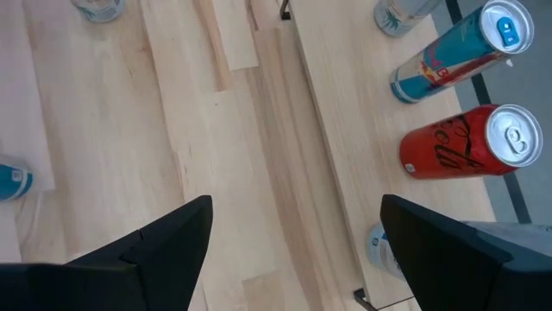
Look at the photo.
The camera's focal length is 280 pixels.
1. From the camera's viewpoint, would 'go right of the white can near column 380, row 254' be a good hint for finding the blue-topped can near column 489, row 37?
yes
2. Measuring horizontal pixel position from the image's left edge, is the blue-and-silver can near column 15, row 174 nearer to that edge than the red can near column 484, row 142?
yes
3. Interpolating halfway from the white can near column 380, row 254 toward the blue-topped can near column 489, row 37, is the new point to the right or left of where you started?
right
